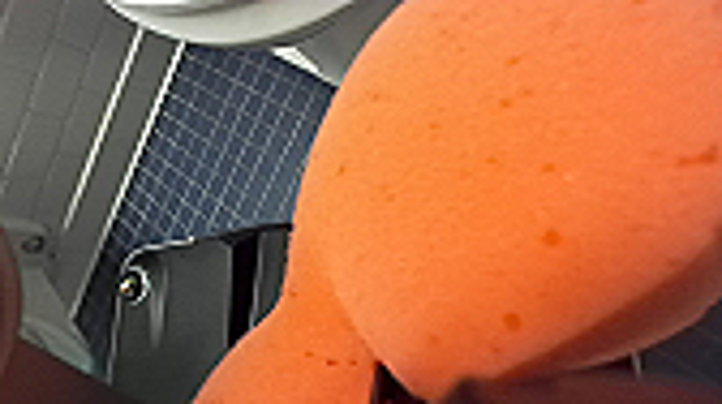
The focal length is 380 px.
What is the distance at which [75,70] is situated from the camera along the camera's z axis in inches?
31.94

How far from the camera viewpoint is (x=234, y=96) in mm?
859

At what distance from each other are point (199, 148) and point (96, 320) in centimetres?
59.2

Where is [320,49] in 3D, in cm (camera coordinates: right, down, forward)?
(-4.8, -24.3, 58.5)

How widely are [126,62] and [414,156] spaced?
1026 millimetres

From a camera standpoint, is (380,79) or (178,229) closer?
(380,79)

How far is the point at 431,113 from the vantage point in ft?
0.235

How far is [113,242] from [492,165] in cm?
117.9

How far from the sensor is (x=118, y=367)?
0.547m

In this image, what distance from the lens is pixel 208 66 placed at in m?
0.899

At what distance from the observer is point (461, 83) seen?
69 millimetres

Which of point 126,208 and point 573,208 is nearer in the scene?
point 573,208

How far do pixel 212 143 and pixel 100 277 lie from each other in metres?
0.534

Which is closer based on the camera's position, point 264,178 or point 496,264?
point 496,264

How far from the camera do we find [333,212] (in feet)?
0.288

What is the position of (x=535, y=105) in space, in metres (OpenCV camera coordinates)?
(0.031, -0.017, 0.063)

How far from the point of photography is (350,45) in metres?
0.562

